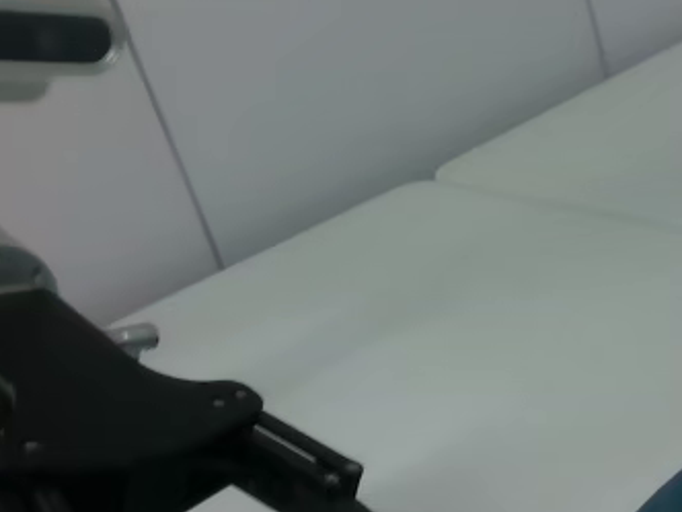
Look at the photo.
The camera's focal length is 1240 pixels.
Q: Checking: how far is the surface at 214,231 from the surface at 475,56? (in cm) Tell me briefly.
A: Roughly 26.4cm in a straight line.
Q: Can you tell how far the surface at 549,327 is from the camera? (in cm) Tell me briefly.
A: Its depth is about 65.4cm.
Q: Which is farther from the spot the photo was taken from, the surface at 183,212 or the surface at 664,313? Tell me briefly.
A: The surface at 183,212 lies farther out.
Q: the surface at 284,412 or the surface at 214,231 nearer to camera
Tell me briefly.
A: The closer one is the surface at 284,412.
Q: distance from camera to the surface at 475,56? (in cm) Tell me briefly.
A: Approximately 104.2cm.
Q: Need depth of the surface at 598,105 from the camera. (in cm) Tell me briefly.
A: Approximately 100.1cm.
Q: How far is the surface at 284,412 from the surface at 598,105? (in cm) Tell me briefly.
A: Approximately 45.6cm.
